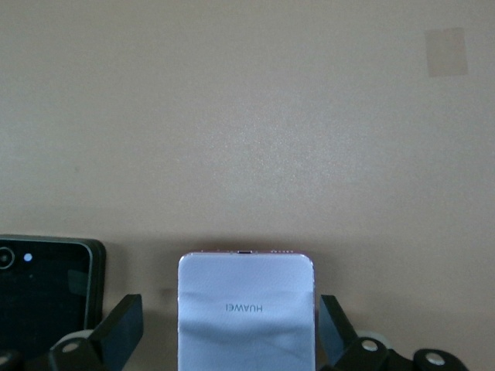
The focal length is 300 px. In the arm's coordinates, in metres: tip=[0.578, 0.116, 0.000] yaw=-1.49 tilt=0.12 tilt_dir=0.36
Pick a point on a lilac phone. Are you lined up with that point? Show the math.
Lilac phone: at (246, 309)
Where the gripper would land: (231, 302)
Offset right in the image ≈ 0.009 m
Offset up in the image ≈ 0.001 m
Image right, in the arm's axes = (cos(yaw), sin(yaw)) = (cos(-1.49), sin(-1.49)) = (0.081, -0.997)
Image up, in the arm's axes = (-sin(yaw), cos(yaw)) = (0.997, 0.081)
Move = offset right × image right + offset up × image up = 0.009 × (0.081, -0.997) + 0.001 × (0.997, 0.081) = (0.002, -0.009) m
New position = tip + move = (0.578, 0.116) + (0.002, -0.009) = (0.580, 0.107) m
Length of the move = √(0.002² + (-0.009)²) = 0.009 m
Lined up (within 0.02 m)? 0.009 < 0.02, so yes
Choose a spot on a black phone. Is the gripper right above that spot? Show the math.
Black phone: at (46, 293)
Where the gripper would land: (231, 302)
Offset right in the image ≈ -0.105 m
Offset up in the image ≈ 0.006 m
Image right, in the arm's axes = (cos(yaw), sin(yaw)) = (cos(-1.49), sin(-1.49)) = (0.081, -0.997)
Image up, in the arm's axes = (-sin(yaw), cos(yaw)) = (0.997, 0.081)
Move = offset right × image right + offset up × image up = -0.105 × (0.081, -0.997) + 0.006 × (0.997, 0.081) = (-0.003, 0.105) m
New position = tip + move = (0.578, 0.116) + (-0.003, 0.105) = (0.575, 0.221) m
Length of the move = √((-0.003)² + 0.105²) = 0.105 m
Lined up (within 0.02 m)? 0.105 ≥ 0.02, so no
